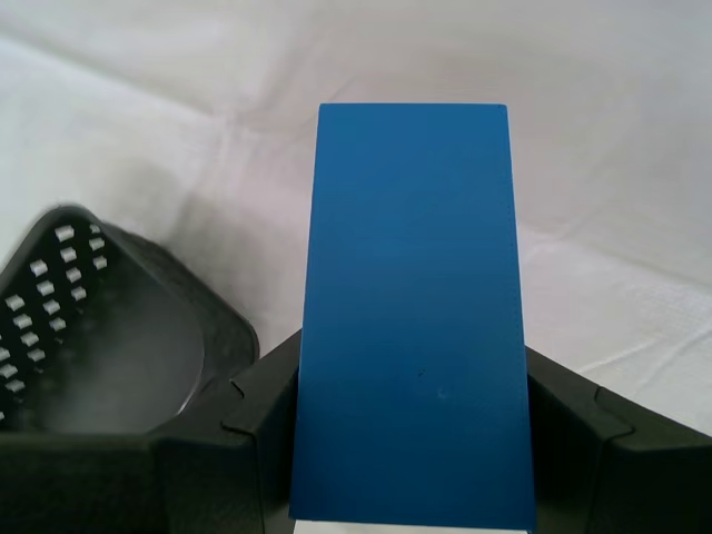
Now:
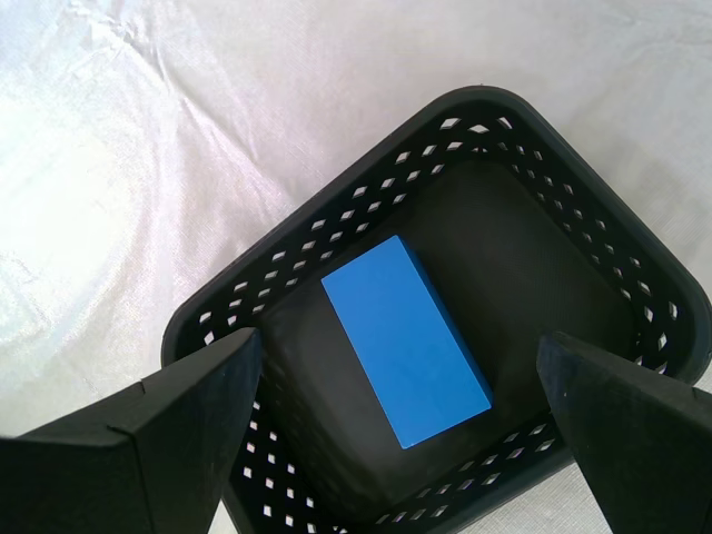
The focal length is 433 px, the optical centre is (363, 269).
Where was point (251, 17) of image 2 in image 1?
out of view
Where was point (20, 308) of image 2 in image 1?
out of view
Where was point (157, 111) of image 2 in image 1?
out of view
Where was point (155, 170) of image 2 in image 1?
out of view
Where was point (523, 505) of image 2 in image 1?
hidden
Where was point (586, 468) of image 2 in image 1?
on the gripper
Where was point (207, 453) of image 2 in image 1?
on the gripper
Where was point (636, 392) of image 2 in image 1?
on the gripper
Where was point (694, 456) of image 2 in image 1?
on the gripper
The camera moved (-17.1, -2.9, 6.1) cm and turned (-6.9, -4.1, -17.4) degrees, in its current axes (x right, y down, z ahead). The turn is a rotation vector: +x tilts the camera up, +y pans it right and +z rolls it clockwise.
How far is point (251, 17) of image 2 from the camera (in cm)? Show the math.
In image 1: out of view, so can't triangulate
Estimated depth ≈ 26.7 cm
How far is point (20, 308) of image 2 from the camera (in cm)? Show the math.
In image 1: out of view, so can't triangulate
Estimated depth ≈ 29.7 cm
